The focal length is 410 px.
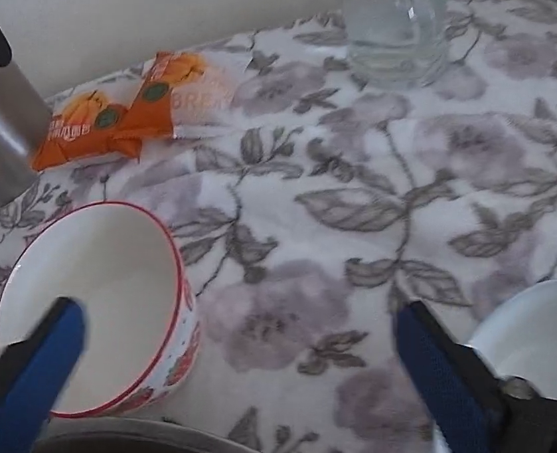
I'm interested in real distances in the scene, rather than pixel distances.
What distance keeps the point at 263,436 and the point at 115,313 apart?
0.385 ft

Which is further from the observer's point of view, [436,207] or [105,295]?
[105,295]

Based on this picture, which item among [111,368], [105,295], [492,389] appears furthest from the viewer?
[105,295]

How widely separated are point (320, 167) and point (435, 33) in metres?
0.124

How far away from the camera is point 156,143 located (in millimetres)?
304

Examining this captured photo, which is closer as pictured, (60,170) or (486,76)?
(486,76)

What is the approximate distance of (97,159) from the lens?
0.305m

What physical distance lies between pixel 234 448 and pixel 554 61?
34.7cm

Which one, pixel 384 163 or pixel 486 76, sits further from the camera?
pixel 486 76

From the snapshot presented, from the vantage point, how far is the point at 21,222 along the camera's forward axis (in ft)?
0.984

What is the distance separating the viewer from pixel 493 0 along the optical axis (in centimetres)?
31.9

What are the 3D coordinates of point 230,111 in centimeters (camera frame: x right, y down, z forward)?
(-3.6, -8.5, 29.5)

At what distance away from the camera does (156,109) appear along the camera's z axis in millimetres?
277

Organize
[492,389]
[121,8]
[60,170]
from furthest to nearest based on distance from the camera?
1. [121,8]
2. [60,170]
3. [492,389]

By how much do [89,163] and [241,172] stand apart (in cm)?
14.4

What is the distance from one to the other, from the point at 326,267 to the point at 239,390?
8.0cm

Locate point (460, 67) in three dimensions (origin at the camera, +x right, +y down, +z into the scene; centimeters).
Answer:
(14.5, -11.9, 27.9)

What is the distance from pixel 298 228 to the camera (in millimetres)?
237

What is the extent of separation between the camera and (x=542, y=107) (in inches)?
9.51

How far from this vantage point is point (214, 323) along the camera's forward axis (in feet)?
0.723

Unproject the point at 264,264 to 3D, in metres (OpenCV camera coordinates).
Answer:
(-0.008, 0.021, 0.232)

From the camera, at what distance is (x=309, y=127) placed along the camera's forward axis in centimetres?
27.5

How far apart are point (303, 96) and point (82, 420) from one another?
10.19 inches
